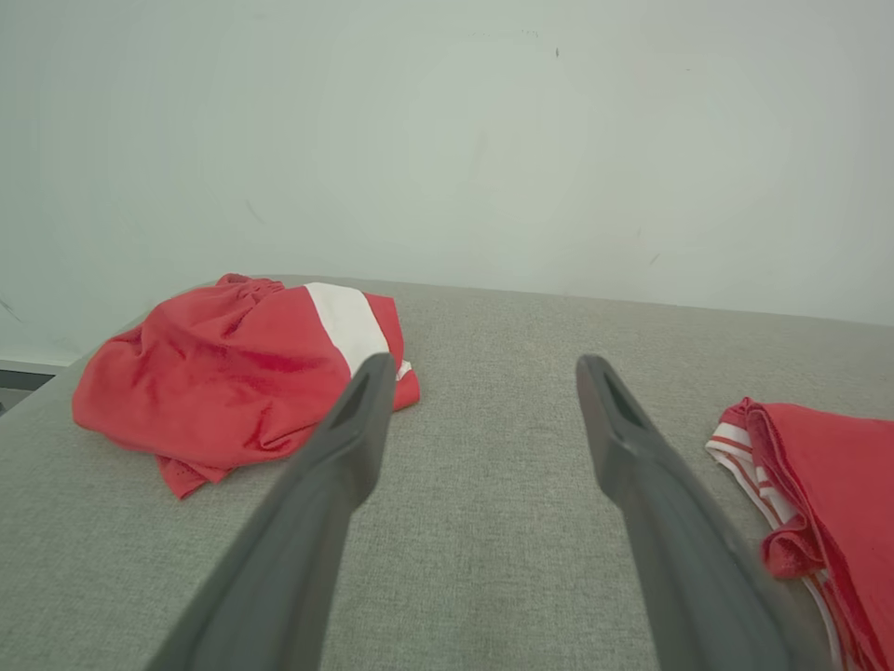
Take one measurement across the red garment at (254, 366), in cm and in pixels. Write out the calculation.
Physical span ≈ 19.2 cm
Endpoints: (98, 431), (394, 308)
Apparent span = √((394 − 98)² + (431 − 308)²) = 321 px
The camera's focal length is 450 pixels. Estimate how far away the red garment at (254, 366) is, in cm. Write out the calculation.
Distance from the camera = focal length × physical span ÷ apparent span = 450 × 19.2 ÷ 321 = 26.9 cm
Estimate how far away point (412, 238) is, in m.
0.640
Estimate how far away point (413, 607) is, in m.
0.193
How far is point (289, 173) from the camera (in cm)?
60.4
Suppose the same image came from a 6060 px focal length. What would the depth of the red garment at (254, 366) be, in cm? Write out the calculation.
Distance from the camera = focal length × physical span ÷ apparent span = 6060 × 19.2 ÷ 321 = 362.5 cm
